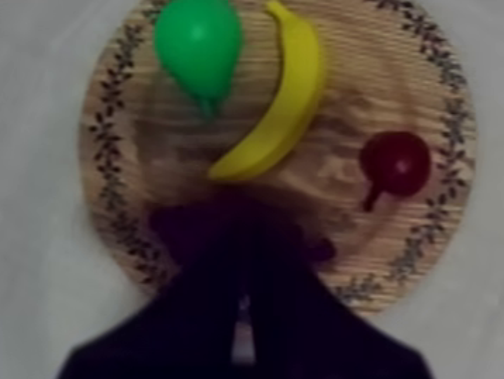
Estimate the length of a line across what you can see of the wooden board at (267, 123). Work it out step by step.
Physical size ~ 30.5 cm
Edge pixels: (84, 103), (473, 147)
Size in the image = sqrt((473 - 84)**2 + (147 - 103)**2) = 391 px
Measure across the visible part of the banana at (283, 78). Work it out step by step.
Physical size ~ 12.4 cm
Edge pixels: (249, 178), (304, 19)
Size in the image = sqrt((304 - 249)**2 + (178 - 19)**2) = 168 px
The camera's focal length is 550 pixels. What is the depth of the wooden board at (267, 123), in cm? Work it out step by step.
Distance from the camera = focal length * physical size / size in the image = 550 * 30.5 / 391 = 42.9 cm
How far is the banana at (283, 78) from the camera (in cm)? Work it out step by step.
Distance from the camera = focal length * physical size / size in the image = 550 * 12.4 / 168 = 40.6 cm
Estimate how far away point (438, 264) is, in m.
0.400
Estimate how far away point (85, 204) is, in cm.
41.0
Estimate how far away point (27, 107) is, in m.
0.424
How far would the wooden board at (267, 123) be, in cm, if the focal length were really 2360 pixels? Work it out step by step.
Distance from the camera = focal length * physical size / size in the image = 2360 * 30.5 / 391 = 184.1 cm
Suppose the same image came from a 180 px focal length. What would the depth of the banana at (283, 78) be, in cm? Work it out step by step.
Distance from the camera = focal length * physical size / size in the image = 180 * 12.4 / 168 = 13.3 cm
